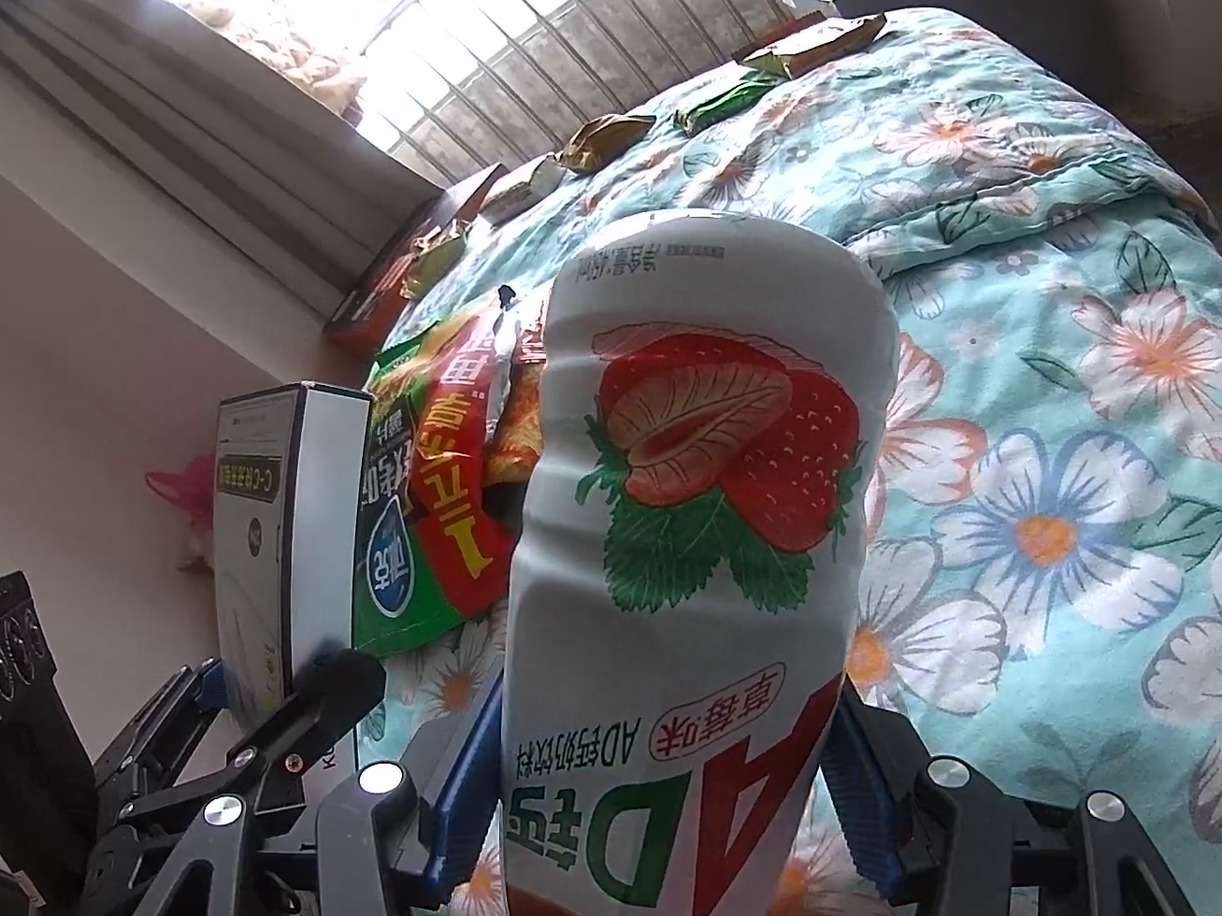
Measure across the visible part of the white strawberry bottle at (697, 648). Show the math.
Physical span ≈ 5.4 cm
Edges: (508, 622), (843, 668)
Apparent span = √((843 - 508)² + (668 - 622)²) = 338 px
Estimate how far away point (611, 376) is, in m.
0.08
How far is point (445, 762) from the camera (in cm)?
8.3
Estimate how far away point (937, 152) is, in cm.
18.6
